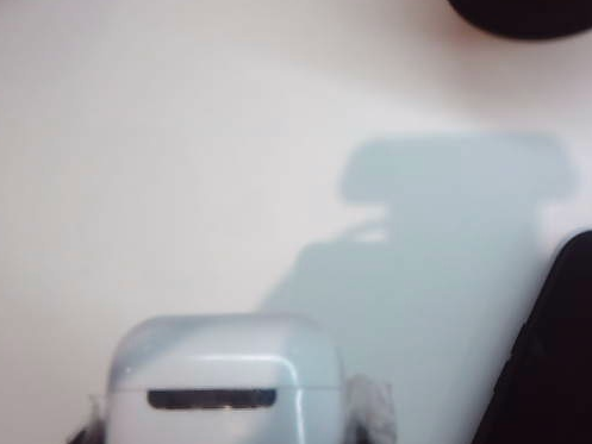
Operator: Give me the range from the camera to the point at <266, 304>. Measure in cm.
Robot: 22.9
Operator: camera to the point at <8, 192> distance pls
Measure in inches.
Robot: 11.5
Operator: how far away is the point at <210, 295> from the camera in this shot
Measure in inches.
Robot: 9.4
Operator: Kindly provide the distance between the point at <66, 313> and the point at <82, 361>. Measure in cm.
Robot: 2.6
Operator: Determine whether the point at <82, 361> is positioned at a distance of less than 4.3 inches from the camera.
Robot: No.
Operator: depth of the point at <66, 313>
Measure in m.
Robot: 0.260
